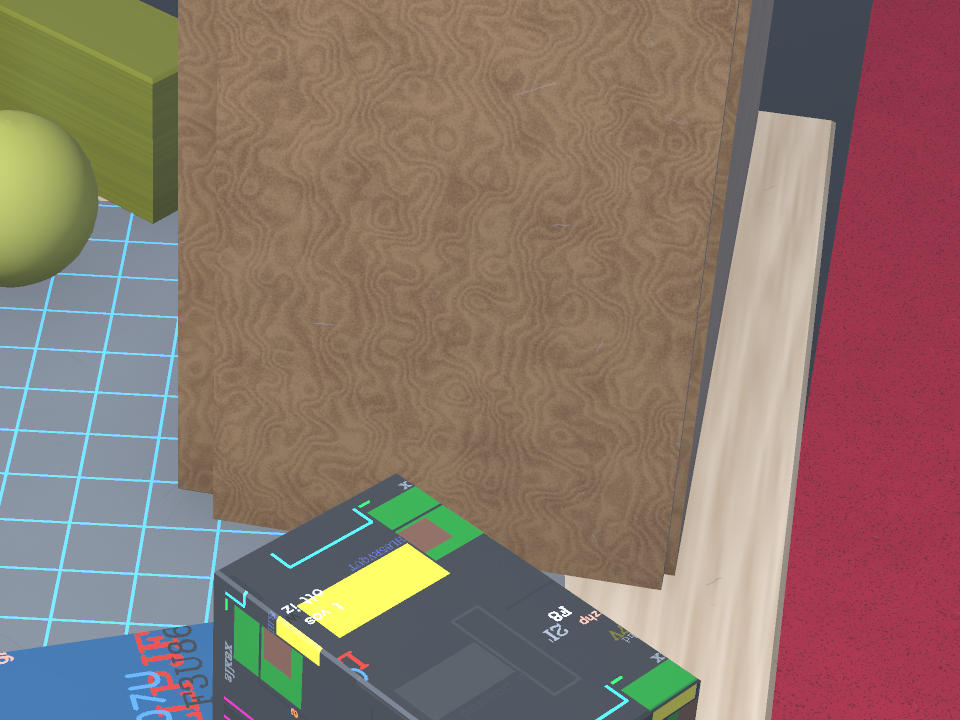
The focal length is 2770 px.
1. Where along the depth axis is the point at (191, 672), counting from the camera?
A: 0.851 meters
B: 1.410 meters
A
2. Give the depth of the point at (342, 106) relative to the camera.
A: 2.498 meters
B: 0.828 meters
C: 1.438 meters
D: 0.477 meters
B
3. Depth of the point at (919, 472) from the viewer?
A: 15.634 meters
B: 8.542 meters
C: 2.550 meters
D: 4.667 meters
C
4. From the camera, how far is the point at (83, 335)?
A: 1.009 meters
B: 2.031 meters
C: 0.501 meters
A
5. Is the point at (957, 130) nearer the camera than the point at (733, 228) is?
A: No
B: Yes
A
6. Checking: how far is the point at (195, 299) from my camera right now?
A: 0.336 meters
B: 1.447 meters
C: 0.547 meters
D: 0.889 meters
D
7. How far apart, point to point, are the point at (733, 228) and the point at (919, 472)?
A: 2.569 meters
B: 1.572 meters
B
